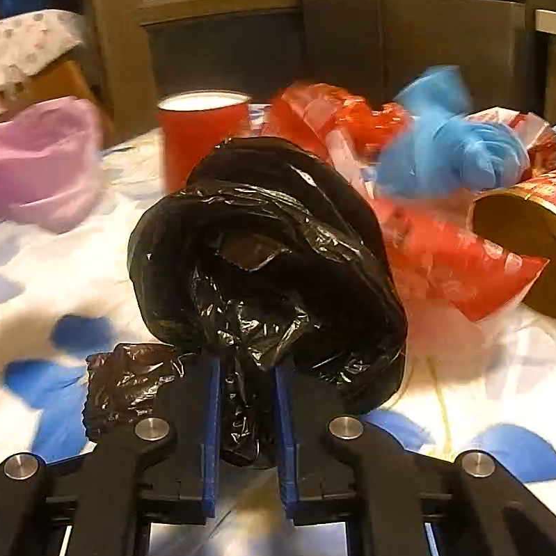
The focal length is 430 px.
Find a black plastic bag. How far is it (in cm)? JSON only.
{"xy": [261, 266], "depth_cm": 11.8}
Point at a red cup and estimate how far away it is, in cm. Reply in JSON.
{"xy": [195, 121], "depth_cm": 22.3}
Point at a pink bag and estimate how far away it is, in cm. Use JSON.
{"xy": [33, 168], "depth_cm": 13.7}
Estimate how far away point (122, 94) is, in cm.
109.9
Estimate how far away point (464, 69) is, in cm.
79.8
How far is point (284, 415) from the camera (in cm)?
8.3
